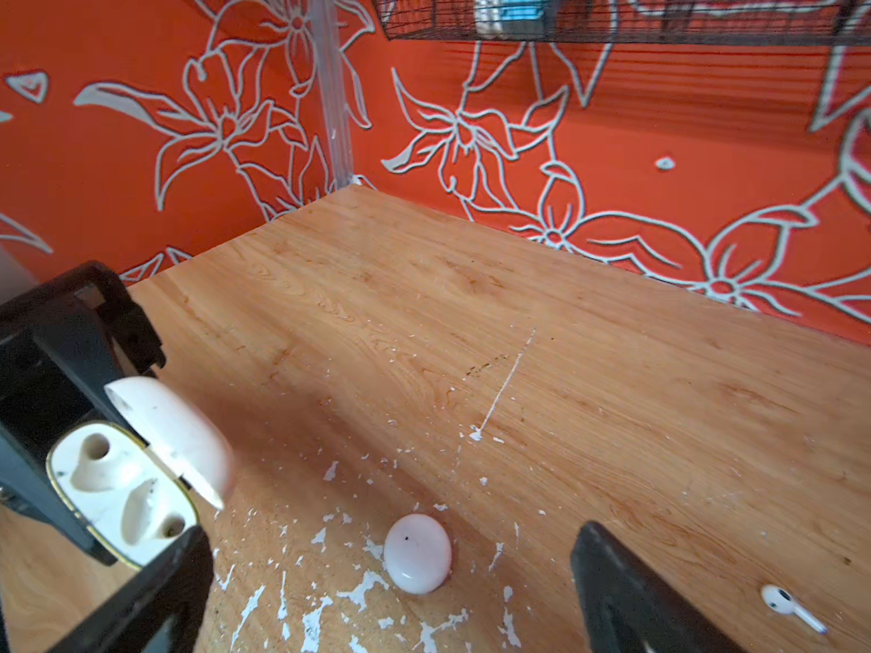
Which side of the round white puck is the inner side, facing the lone bud, in the image, right or left?
right
Would it be false to say the lone bud is to the left of the round white puck from the camera's view?
yes
